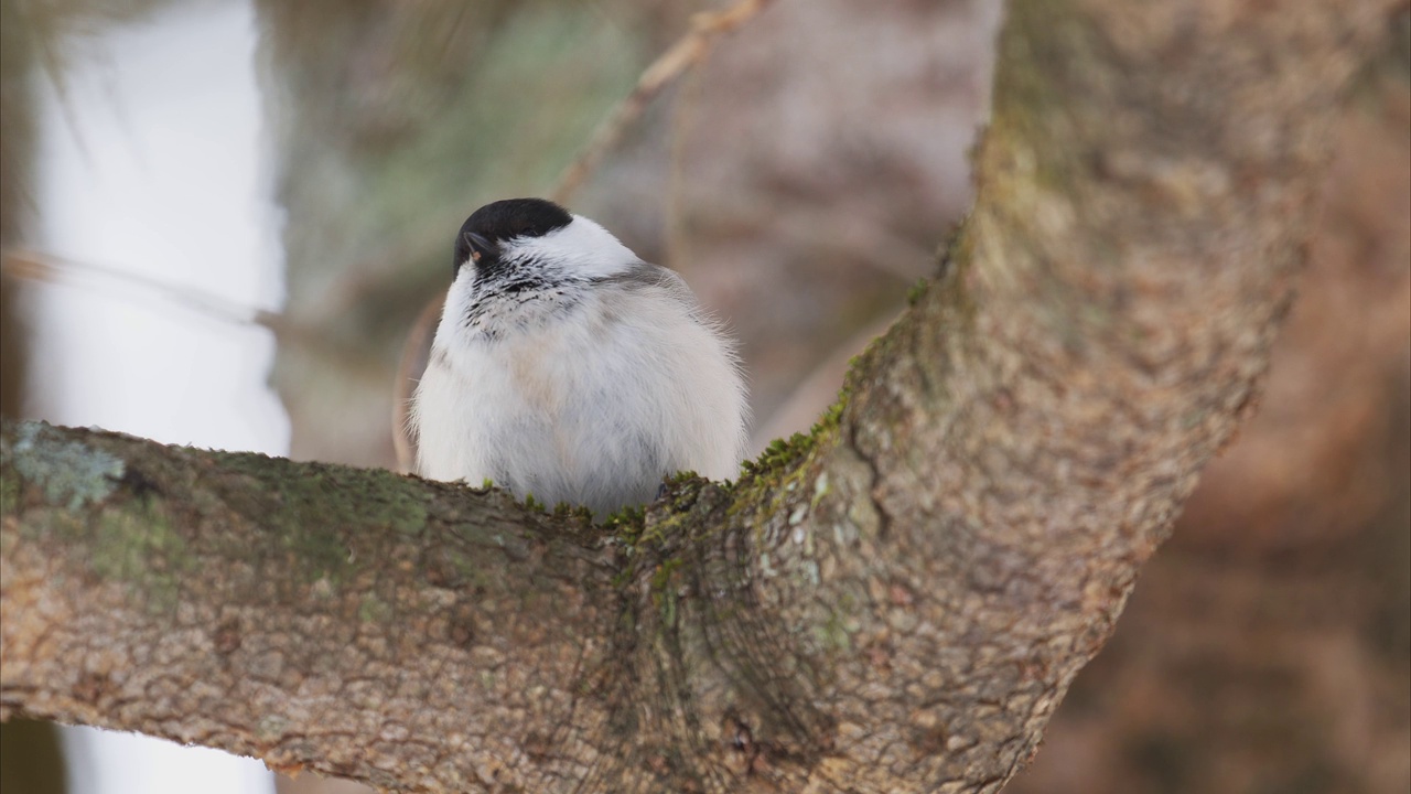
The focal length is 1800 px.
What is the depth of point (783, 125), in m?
0.46
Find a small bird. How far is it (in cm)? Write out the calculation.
Pixel: (573, 367)
Opposite edges: (447, 300), (740, 455)
Size in the image = sqrt((740 - 447)^2 + (455 - 300)^2) = 331 px
Actual size: about 6.3 cm
Depth = focal length * actual size / size in the image = 1800 * 6.3 / 331 = 34.3 cm
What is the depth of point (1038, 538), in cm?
23.5
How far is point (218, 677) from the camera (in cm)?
24.5
